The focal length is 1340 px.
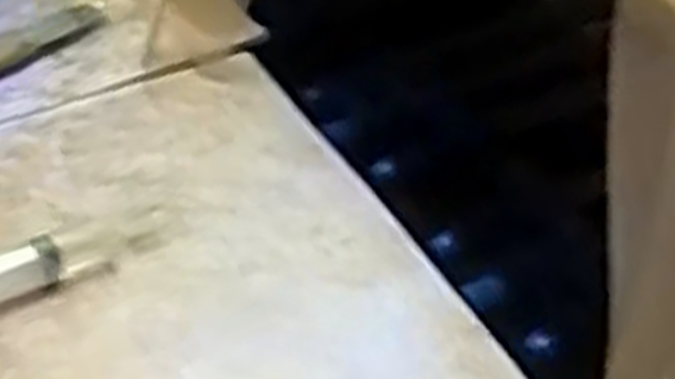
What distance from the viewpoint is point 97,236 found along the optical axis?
598mm

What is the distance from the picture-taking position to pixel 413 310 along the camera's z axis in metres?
0.581

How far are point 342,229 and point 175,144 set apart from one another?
0.096 meters

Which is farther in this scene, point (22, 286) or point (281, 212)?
point (281, 212)

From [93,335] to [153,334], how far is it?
0.084 feet

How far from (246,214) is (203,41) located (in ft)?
0.418

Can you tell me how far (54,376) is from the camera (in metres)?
0.547

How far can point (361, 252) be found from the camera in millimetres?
606

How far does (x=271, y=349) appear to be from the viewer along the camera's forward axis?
0.568 m

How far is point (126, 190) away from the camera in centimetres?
63.0

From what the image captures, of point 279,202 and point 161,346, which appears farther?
point 279,202

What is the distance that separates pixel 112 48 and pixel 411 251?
21.4 cm

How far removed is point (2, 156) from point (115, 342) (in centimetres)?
13.3

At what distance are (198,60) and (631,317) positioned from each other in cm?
31.0

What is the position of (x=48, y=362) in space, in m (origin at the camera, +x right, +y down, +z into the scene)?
(-0.121, 0.072, 0.553)

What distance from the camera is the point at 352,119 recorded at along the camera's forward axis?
763mm

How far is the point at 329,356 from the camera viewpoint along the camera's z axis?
1.835 ft

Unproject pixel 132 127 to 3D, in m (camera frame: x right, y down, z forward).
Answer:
(-0.104, -0.031, 0.670)

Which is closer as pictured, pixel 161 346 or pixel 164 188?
pixel 161 346

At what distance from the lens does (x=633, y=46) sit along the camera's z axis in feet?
1.440

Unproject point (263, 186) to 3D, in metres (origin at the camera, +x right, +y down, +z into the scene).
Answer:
(-0.036, -0.001, 0.637)
